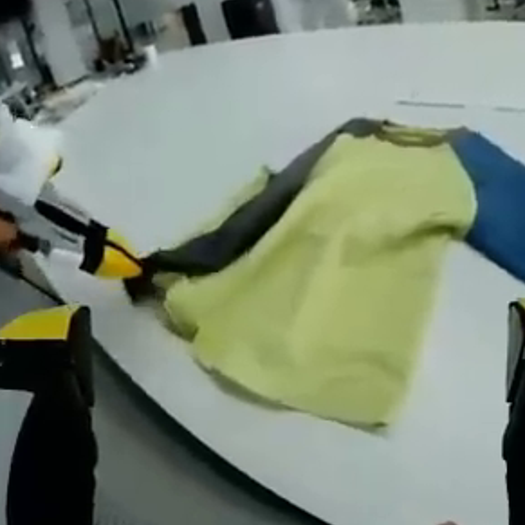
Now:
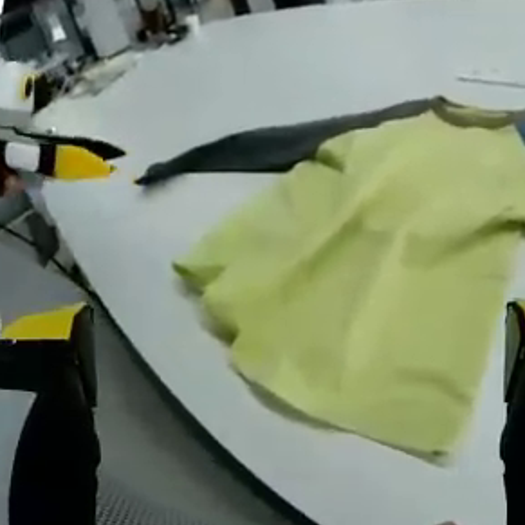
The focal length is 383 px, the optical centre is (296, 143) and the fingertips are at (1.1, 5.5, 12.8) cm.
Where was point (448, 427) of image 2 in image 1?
[386, 401]
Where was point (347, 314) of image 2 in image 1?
[292, 307]
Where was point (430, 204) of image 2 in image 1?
[366, 212]
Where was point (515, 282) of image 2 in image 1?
[445, 278]
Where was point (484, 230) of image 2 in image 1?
[415, 233]
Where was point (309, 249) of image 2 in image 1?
[258, 254]
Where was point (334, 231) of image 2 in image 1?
[280, 238]
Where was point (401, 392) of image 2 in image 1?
[342, 373]
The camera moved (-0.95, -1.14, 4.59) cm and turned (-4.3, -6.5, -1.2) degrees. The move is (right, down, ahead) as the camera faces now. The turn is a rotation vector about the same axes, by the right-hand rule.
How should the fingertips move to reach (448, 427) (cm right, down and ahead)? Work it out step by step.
Match in image 1: (386, 401)
Lens distortion: too large to triangulate
Depth by eye ≈ 17.2 cm
Right of the camera ≈ 9.3 cm
Down from the camera ≈ 17.4 cm
From the fingertips = (right, down, depth) - fingertips = (9.3, 17.4, 17.2) - (1.1, 5.5, 12.8) = (8.2, 11.9, 4.4) cm
Between the fingers? no
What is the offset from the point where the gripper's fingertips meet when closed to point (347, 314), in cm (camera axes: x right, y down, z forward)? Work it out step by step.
Match in image 1: (292, 307)
Lens distortion: large, but it mostly cancels out here
Without the rotation = (292, 307) rotated by (4.3, 6.5, 1.2) degrees = (332, 275)
Parallax in y = 275 - 314 = -39 px
Pixels from centre = 275 - 143 = 132 px
Depth = (focal length × move down - pixels from centre × move ahead) / parallax = (383 × (-1.14) - 132 × 4.59) / (-39) = (-436.62 - 605.88) / (-39) = -1042.5 / (-39) = 26.7 cm
Right of the camera ≈ 3.8 cm
Down from the camera ≈ 12.9 cm
From the fingertips = (right, down, depth) - fingertips = (3.8, 12.9, 26.7) - (1.1, 5.5, 12.8) = (2.7, 7.4, 13.9) cm
Between the fingers? no
